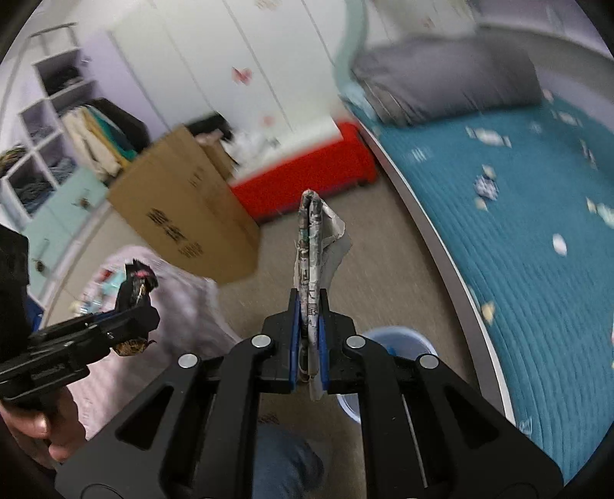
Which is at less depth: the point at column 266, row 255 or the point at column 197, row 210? The point at column 197, row 210 is closer to the camera.
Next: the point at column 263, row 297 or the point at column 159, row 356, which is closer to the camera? Pretty sure it's the point at column 159, row 356.
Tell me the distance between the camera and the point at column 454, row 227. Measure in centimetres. 44.8 cm or so.
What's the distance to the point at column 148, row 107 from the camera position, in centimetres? It's 113.1 cm away.
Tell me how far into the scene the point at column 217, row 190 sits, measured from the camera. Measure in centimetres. It's about 113.7 cm away.
